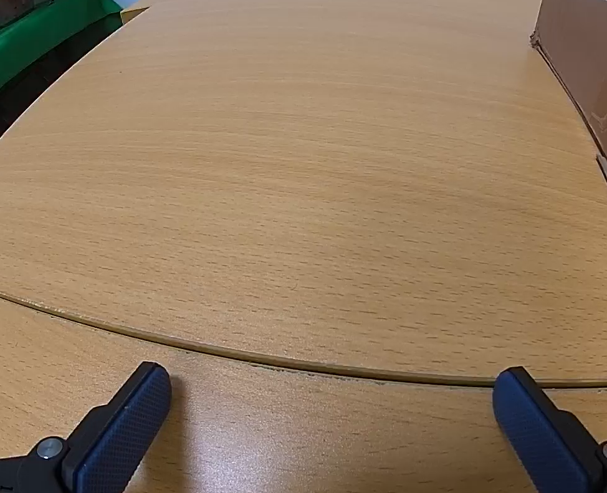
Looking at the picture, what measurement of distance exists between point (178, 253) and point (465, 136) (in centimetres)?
14.6

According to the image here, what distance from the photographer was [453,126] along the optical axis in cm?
18.1

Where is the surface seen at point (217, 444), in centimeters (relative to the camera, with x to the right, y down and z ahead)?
(-2.5, 5.6, 9.8)

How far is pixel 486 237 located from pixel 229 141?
0.407 feet

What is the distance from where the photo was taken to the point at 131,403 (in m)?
0.08

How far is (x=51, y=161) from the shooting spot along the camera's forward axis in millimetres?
184

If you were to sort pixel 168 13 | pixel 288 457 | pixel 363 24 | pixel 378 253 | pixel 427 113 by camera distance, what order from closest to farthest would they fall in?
1. pixel 288 457
2. pixel 378 253
3. pixel 427 113
4. pixel 363 24
5. pixel 168 13

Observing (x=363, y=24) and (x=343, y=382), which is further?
(x=363, y=24)

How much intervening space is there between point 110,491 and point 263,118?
0.17 meters

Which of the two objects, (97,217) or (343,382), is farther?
(97,217)

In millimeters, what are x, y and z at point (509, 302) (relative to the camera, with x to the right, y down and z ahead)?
(72, 20, 119)

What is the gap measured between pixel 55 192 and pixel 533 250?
0.22 m

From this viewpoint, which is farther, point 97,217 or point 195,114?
point 195,114

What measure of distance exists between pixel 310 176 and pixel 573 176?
0.437 ft

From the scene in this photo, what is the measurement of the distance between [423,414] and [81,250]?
0.14 metres

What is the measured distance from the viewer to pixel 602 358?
10.2 centimetres

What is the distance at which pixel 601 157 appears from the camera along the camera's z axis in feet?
0.54

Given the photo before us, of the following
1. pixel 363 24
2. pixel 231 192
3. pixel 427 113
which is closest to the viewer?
pixel 231 192

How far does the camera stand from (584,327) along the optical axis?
110mm

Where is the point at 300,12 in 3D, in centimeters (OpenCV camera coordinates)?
(-0.6, -20.9, 29.7)

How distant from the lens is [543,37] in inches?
9.41

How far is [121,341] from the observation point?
118mm

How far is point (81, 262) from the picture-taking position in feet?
0.46
